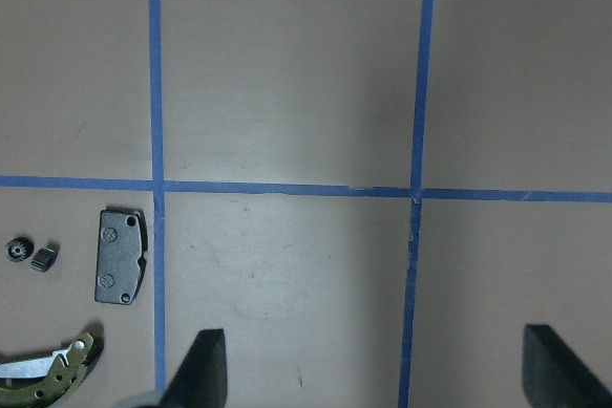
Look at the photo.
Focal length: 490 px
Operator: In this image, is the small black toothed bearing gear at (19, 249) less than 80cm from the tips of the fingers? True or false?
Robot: True
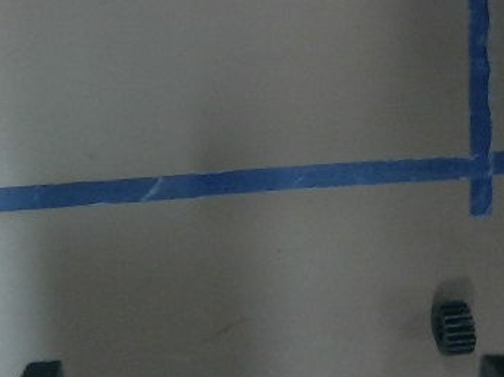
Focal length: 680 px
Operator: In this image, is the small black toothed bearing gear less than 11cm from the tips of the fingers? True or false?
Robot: False
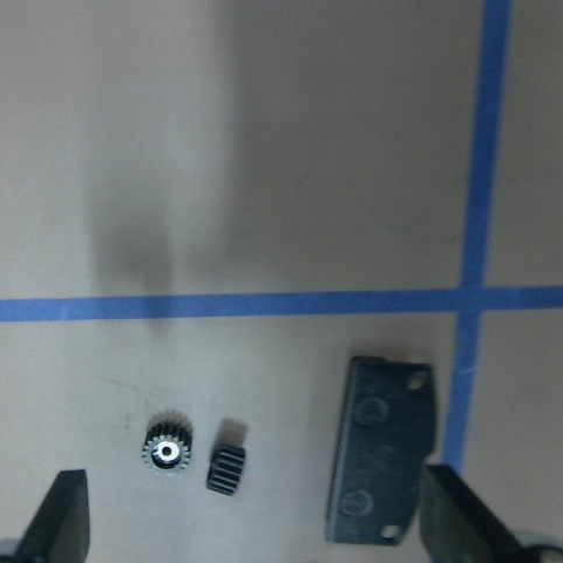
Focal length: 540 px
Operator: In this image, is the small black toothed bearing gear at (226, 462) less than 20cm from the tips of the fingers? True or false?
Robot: True
